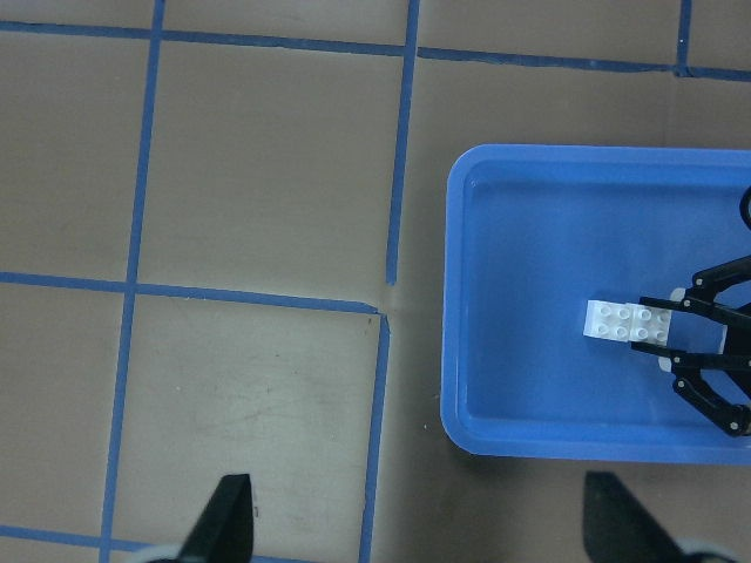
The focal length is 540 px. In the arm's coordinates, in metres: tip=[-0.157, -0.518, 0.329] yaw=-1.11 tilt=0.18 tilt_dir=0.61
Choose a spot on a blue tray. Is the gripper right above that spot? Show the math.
Blue tray: at (556, 228)
Spot straight below the gripper: (406, 371)
Gap right in the image ~ 0.139 m
Gap up in the image ~ 0.129 m
Image right, in the arm's axes = (cos(yaw), sin(yaw)) = (cos(-1.11), sin(-1.11)) = (0.445, -0.896)
Image up, in the arm's axes = (-sin(yaw), cos(yaw)) = (0.896, 0.445)
Move = gap right * image right + gap up * image up = 0.139 * (0.445, -0.896) + 0.129 * (0.896, 0.445) = (0.177, -0.067) m
New position = tip + move = (-0.157, -0.518) + (0.177, -0.067) = (0.020, -0.585) m
Length of the move = sqrt(0.177**2 + (-0.067)**2) = 0.189 m
Lined up (within 0.02 m)? 0.189 >= 0.02, so no
